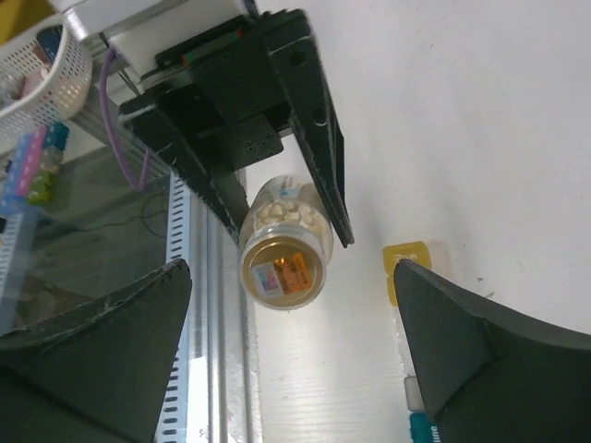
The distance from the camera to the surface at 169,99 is 0.19 m.
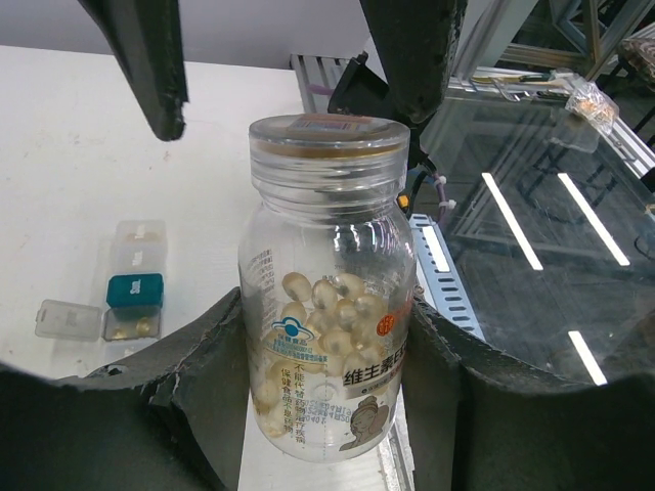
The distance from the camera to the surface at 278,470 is 0.28 m.
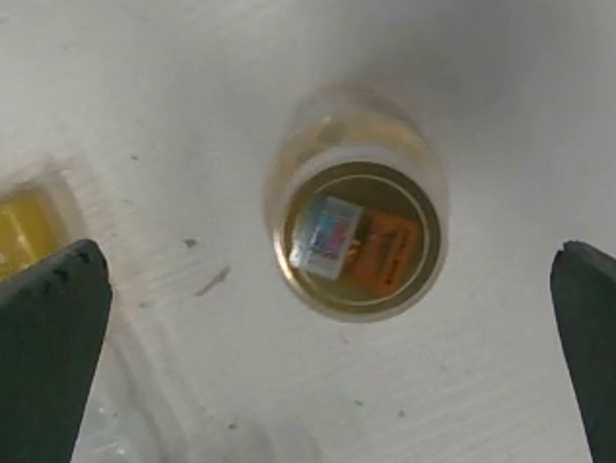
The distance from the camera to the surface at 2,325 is 0.10 m.
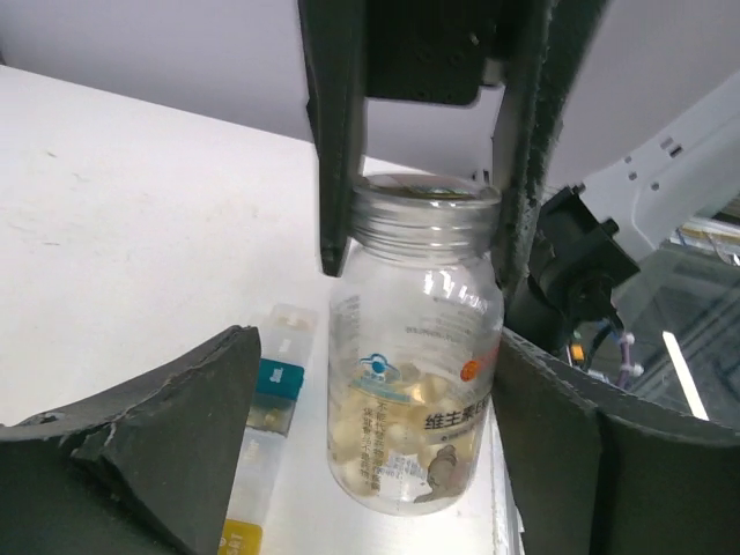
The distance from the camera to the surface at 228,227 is 0.48 m.
